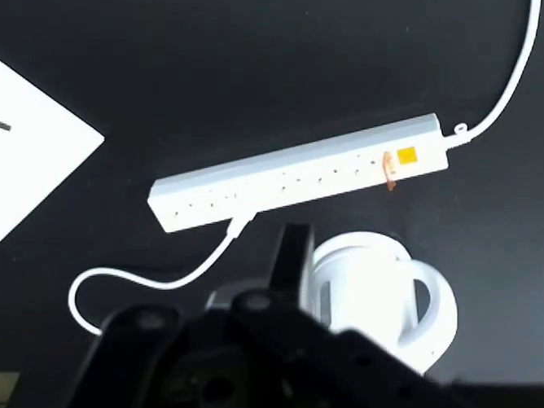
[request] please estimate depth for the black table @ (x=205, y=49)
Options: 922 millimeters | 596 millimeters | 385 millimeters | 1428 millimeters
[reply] 596 millimeters
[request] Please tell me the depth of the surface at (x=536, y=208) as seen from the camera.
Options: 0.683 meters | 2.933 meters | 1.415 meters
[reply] 0.683 meters
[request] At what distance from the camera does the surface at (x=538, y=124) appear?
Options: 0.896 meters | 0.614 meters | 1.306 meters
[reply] 0.614 meters
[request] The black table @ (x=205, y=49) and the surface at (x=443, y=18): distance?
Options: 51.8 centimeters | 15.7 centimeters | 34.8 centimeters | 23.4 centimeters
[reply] 23.4 centimeters
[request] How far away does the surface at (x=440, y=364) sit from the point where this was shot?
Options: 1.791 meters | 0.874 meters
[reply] 0.874 meters
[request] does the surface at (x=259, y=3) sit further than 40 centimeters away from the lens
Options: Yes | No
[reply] Yes
